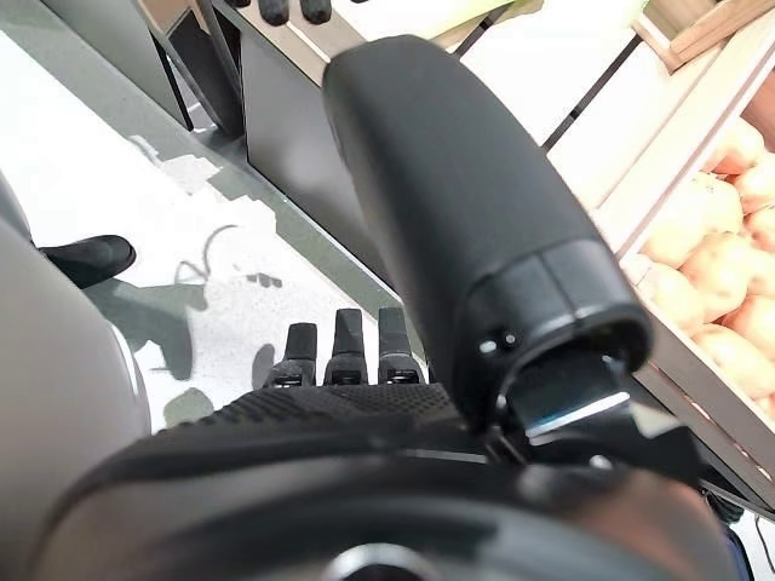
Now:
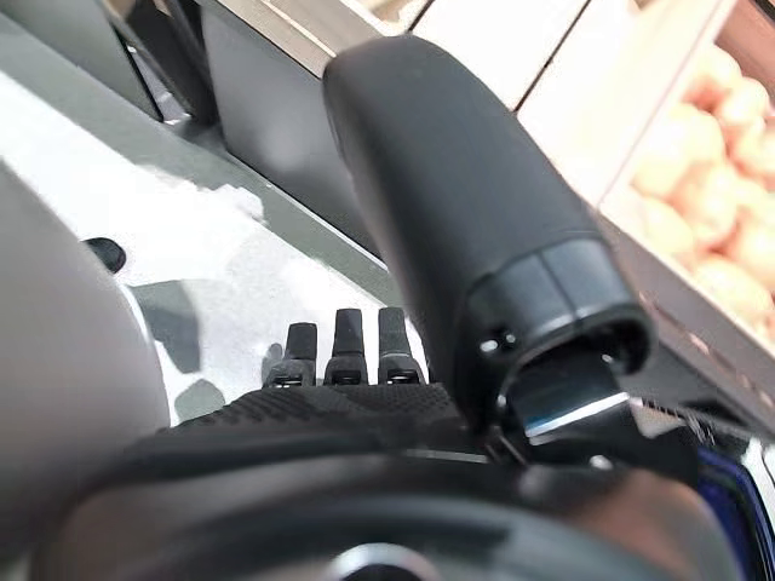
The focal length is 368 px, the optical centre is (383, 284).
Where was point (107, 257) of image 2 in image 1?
[116, 255]
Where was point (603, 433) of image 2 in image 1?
on the gripper
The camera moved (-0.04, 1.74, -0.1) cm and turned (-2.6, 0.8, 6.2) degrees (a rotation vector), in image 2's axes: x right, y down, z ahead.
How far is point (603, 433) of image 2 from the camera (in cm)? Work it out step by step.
In image 1: it moves with the camera, so can't triangulate
Depth by eye ≈ 5.7 cm
